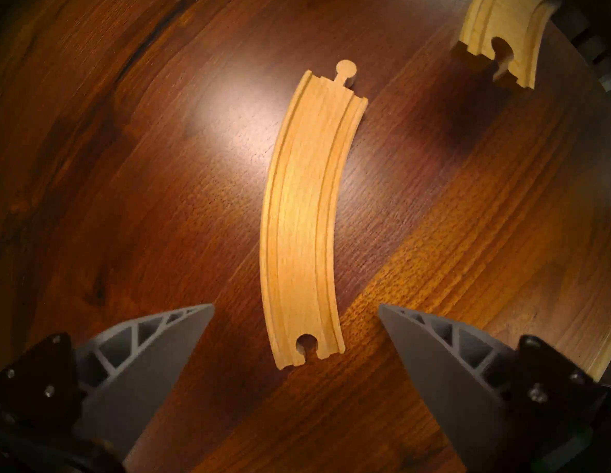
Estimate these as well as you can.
Q: Quick one: depth of the spot at pixel (213, 139)?
[a] 29.8 cm
[b] 60.7 cm
[c] 14.6 cm
[d] 123.8 cm
A: c
Q: Determine whether the spot at pixel (442, 190) is positioned farther from the camera than the spot at pixel (502, 57).
[a] No
[b] Yes
A: b
Q: Compute the depth of the spot at pixel (477, 54) in camera coordinates.
[a] 4.4 cm
[b] 6.1 cm
[c] 8.6 cm
[d] 3.1 cm
A: c
Q: How far would I have to move to get from the spot at pixel (91, 169) to the spot at pixel (477, 54) in a straight line?
[a] 8.6 cm
[b] 13.9 cm
[c] 22.4 cm
[d] 5.3 cm
A: c
